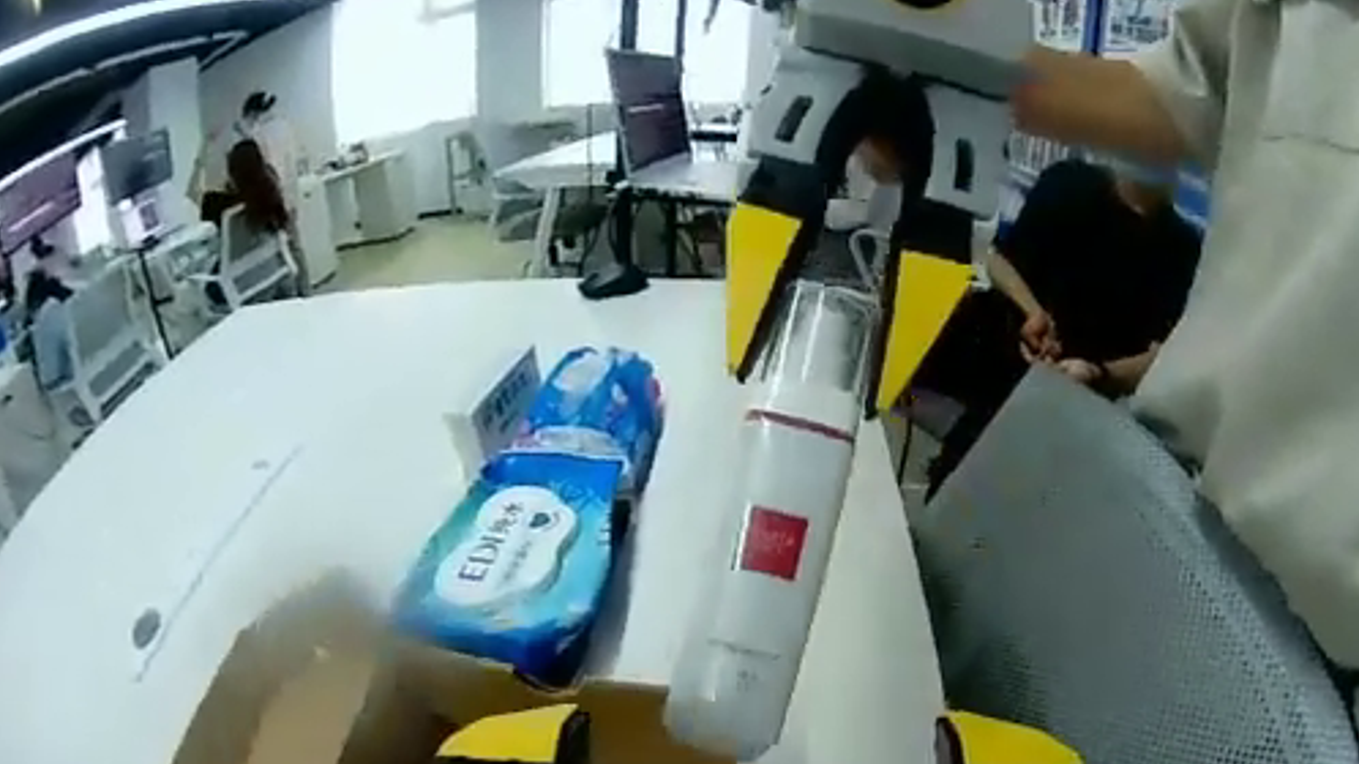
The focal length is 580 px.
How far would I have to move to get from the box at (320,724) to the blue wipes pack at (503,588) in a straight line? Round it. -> 13 cm.
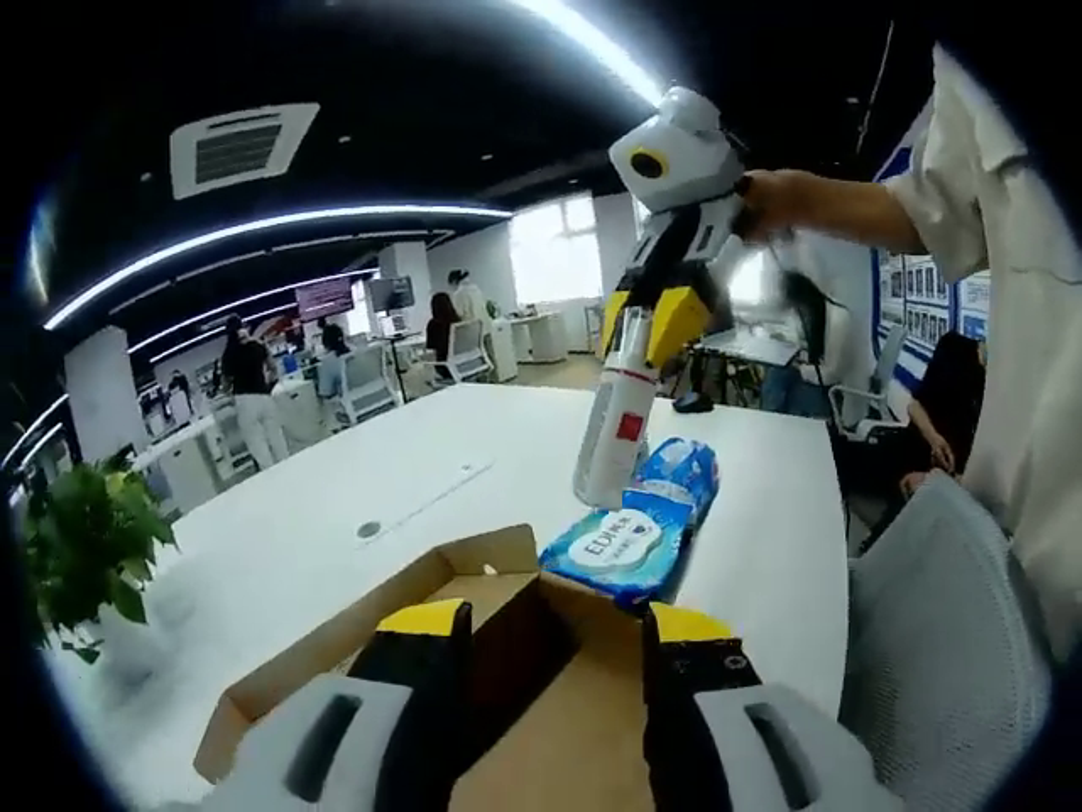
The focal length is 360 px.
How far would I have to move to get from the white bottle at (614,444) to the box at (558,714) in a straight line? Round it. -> 21 cm.
